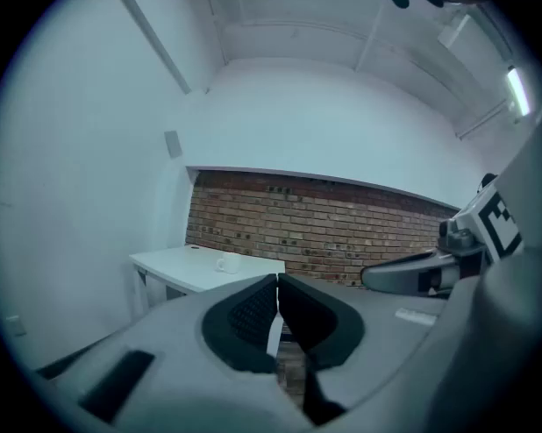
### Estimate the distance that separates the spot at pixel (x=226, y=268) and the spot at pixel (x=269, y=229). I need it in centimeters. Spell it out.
Forty-eight centimetres.

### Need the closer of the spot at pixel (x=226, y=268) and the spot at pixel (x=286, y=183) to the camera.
The spot at pixel (x=226, y=268).

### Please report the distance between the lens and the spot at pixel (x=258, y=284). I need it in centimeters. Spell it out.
Ten centimetres.

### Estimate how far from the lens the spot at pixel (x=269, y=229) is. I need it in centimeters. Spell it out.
One hundred two centimetres.

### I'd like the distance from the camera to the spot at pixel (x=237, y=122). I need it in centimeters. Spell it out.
Ninety-four centimetres.

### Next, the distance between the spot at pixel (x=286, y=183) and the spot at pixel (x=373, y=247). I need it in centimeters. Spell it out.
Ninety-two centimetres.

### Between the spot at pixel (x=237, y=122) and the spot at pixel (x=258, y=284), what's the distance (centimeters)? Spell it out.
One hundred twenty-two centimetres.

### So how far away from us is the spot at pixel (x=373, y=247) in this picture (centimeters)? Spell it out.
Ninety-five centimetres.

